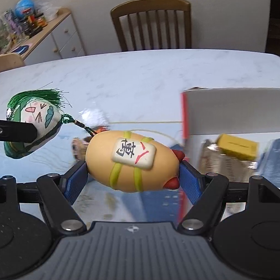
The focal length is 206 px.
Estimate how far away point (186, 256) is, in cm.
4.1
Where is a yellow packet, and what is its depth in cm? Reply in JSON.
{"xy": [239, 146], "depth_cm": 30.7}
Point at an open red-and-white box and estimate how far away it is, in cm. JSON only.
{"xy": [253, 108], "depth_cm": 31.2}
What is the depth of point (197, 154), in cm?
35.2
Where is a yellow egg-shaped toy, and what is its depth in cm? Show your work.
Location: (133, 162)
Opposite edges: (85, 154), (178, 170)
Size in the image = sqrt((178 - 85)^2 + (170 - 154)^2) = 94 px
Physical size: about 6.4 cm
Depth = focal length * physical size / size in the image = 206 * 6.4 / 94 = 14.0 cm
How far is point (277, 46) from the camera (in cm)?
184.0
